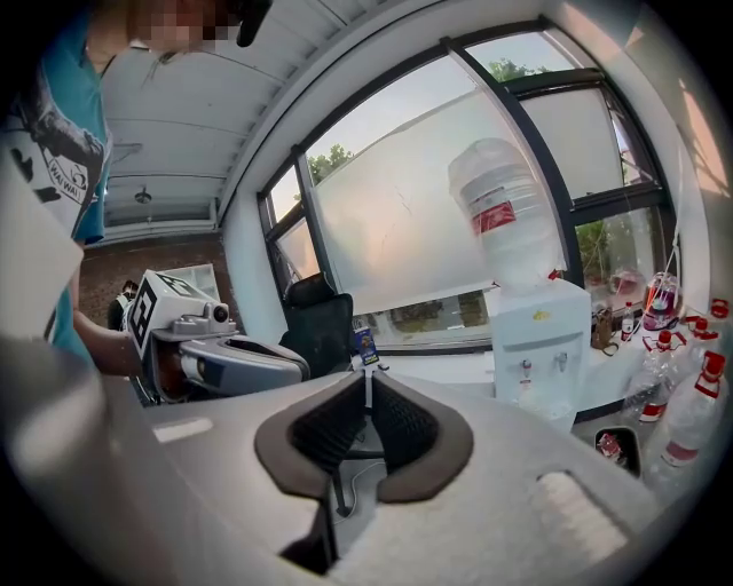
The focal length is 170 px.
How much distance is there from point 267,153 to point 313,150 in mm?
506

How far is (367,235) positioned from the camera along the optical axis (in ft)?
4.301

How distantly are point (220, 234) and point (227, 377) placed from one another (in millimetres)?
3466

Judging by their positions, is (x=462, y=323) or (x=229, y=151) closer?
(x=462, y=323)

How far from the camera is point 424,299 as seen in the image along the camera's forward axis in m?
1.171

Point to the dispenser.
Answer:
(540, 342)

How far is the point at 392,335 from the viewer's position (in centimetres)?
149.1

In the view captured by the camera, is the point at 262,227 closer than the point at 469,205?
No

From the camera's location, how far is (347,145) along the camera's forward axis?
1224mm

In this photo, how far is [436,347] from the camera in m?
1.155

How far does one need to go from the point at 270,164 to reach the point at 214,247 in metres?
1.766

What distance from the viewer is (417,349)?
3.999 ft

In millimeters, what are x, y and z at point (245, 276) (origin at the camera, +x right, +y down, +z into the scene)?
(-1583, -165, 2018)

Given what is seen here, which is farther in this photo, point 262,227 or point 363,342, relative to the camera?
point 262,227

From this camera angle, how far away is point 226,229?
7.331 ft

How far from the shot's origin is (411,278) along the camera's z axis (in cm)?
119.2

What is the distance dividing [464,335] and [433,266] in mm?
555

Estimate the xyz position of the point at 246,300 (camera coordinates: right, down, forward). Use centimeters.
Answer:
(-168.2, 16.4, 217.0)
